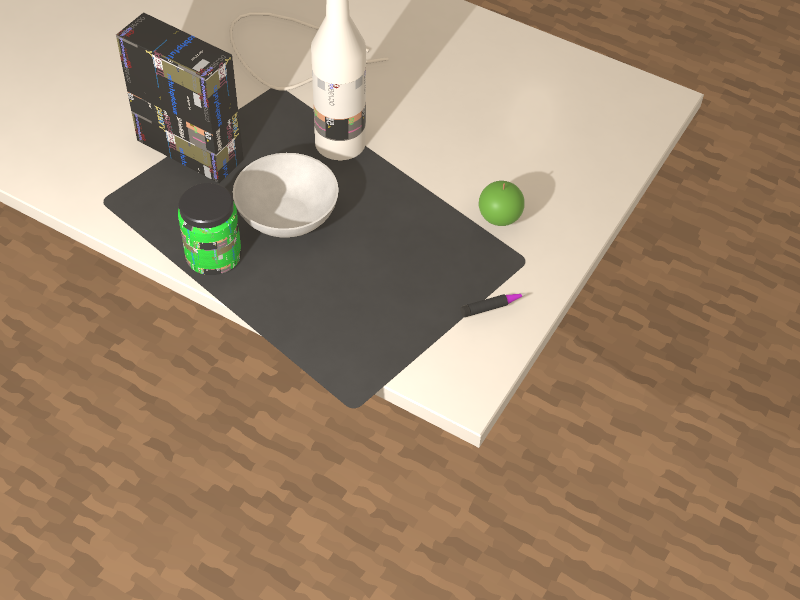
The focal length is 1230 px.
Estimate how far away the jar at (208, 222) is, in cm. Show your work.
Physical size ~ 12.6 cm
Opposite edges: (203, 183), (215, 274)
Size in the image = sqrt((215 - 203)**2 + (274 - 183)**2) = 92 px
Distance from the camera = focal length * physical size / size in the image = 1230 * 12.6 / 92 = 168.5 cm
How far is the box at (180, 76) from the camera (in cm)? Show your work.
Physical size ~ 21.9 cm
Opposite edges: (170, 25), (199, 172)
Size in the image = sqrt((199 - 170)**2 + (172 - 25)**2) = 150 px
Distance from the camera = focal length * physical size / size in the image = 1230 * 21.9 / 150 = 179.6 cm
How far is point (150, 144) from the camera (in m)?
1.82
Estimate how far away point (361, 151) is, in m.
1.83
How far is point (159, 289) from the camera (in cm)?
283.2
